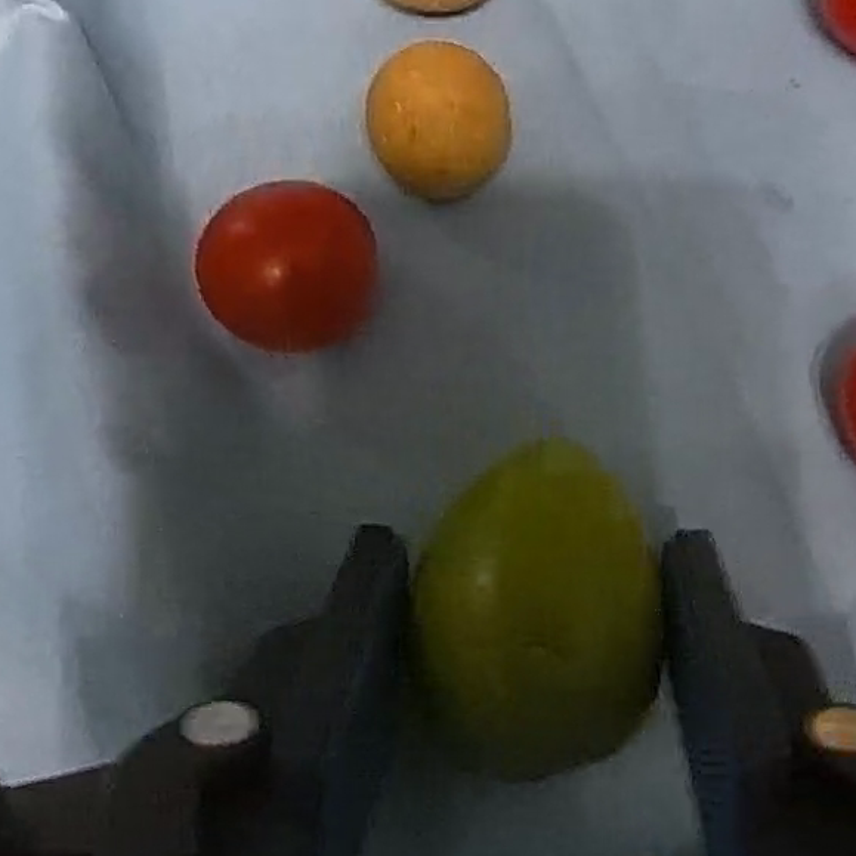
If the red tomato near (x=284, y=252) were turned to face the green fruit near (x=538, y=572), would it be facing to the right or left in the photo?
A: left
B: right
B
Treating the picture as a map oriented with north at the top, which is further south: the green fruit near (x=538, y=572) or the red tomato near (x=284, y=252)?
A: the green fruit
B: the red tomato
A
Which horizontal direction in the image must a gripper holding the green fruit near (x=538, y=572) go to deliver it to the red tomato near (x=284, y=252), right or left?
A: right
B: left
B
